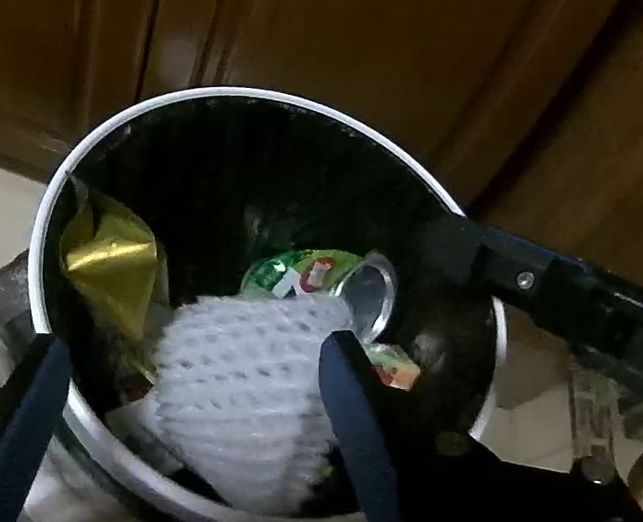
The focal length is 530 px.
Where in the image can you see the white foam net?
[249,399]

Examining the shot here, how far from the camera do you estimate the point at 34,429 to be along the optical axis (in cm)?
8.6

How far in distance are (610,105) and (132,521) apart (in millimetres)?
639

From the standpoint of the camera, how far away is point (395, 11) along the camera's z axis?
1.614 feet

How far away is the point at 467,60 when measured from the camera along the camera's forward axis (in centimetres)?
53.1

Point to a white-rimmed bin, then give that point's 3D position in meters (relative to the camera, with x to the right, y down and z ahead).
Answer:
(43, 262), at (-0.092, 0.002, 0.159)

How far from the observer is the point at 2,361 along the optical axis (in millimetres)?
162

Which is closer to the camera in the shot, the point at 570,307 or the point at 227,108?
the point at 570,307

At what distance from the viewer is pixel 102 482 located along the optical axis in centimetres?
15.5

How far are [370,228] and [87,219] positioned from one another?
16.2 cm

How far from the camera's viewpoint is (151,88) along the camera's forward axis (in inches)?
22.96

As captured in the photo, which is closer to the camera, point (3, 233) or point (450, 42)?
point (450, 42)

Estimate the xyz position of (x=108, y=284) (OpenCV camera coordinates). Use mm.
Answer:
(-70, 9, 166)

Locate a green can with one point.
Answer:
(325,278)

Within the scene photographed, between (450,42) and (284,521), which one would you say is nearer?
(284,521)

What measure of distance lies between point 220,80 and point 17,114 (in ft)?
1.005

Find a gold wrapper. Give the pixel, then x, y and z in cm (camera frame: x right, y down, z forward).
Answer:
(112,262), at (-6.9, 0.1, 16.6)

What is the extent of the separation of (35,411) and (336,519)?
0.106 m

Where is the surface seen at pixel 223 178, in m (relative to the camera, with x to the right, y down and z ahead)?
(-0.051, -0.044, 0.273)

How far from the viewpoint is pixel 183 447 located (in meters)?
0.169

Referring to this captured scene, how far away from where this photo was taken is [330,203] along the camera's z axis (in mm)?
293
